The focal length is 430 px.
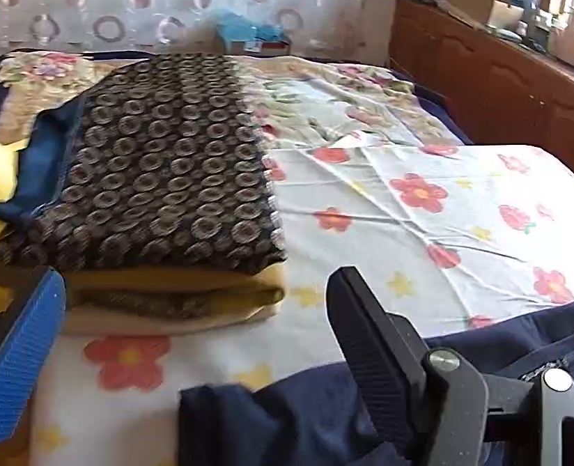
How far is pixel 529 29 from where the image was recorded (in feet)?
5.19

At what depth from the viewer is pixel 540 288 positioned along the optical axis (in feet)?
1.17

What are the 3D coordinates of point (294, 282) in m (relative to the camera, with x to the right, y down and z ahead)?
(0.006, 0.037, 0.323)

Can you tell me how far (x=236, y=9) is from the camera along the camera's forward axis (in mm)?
1865

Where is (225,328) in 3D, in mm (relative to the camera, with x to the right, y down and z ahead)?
(-39, 64, 279)

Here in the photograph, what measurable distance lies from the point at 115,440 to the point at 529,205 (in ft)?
1.59

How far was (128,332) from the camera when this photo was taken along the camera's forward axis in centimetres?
25.5

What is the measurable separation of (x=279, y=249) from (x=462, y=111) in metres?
1.84

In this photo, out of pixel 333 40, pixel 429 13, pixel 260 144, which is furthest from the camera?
pixel 333 40

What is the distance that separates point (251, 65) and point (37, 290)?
139.0 centimetres

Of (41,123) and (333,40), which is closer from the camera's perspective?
(41,123)

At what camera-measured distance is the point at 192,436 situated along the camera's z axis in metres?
0.21

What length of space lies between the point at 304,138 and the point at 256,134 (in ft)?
2.40

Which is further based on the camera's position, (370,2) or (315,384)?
(370,2)

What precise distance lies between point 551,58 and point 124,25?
6.388 ft

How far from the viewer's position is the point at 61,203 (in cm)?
24.4

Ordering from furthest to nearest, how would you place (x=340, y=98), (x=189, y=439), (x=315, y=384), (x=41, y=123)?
(x=340, y=98) > (x=41, y=123) > (x=315, y=384) > (x=189, y=439)

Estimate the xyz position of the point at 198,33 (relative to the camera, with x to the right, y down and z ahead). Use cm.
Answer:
(-40.4, -95.9, 188.6)

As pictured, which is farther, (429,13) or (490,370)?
(429,13)

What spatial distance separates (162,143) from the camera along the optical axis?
0.30 metres

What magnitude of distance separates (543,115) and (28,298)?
1717 millimetres

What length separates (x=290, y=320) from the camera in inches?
11.57

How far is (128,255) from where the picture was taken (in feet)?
0.76
